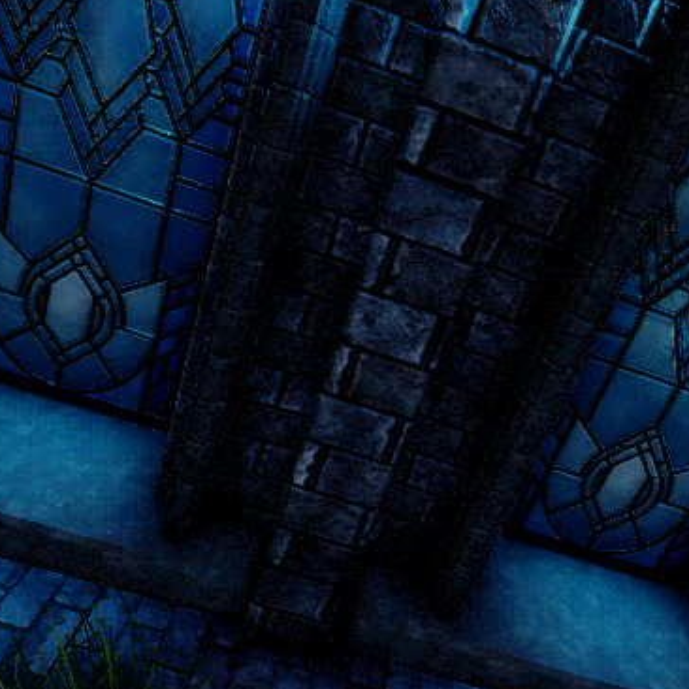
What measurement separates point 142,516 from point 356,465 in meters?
0.99

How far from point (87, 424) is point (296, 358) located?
1.27 m

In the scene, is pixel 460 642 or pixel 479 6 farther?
pixel 460 642

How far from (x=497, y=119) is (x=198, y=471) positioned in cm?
182

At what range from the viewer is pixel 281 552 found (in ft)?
9.48

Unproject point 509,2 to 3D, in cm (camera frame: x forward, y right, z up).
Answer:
(207, 57, 116)

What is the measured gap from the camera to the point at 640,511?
3.17 metres

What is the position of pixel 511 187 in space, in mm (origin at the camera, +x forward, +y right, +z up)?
(2326, 658, 606)

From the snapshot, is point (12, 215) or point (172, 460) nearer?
point (172, 460)

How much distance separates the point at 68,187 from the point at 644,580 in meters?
3.67

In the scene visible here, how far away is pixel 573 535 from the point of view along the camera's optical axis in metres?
3.26

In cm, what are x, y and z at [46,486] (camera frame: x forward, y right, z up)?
(276, -130, -64)

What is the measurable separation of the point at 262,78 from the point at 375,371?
1.19 meters

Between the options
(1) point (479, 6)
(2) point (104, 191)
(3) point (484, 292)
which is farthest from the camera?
(2) point (104, 191)

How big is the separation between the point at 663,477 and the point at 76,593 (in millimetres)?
3084

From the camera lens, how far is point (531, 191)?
2.32 m

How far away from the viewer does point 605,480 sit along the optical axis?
3.13m

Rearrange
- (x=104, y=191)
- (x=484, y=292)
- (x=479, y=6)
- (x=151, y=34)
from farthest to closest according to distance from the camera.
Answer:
(x=104, y=191) > (x=151, y=34) > (x=484, y=292) > (x=479, y=6)

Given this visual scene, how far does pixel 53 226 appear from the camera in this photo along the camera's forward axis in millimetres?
2966

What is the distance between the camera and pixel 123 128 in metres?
2.79

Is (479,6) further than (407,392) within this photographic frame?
No

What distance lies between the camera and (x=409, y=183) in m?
2.30

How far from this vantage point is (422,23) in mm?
2184
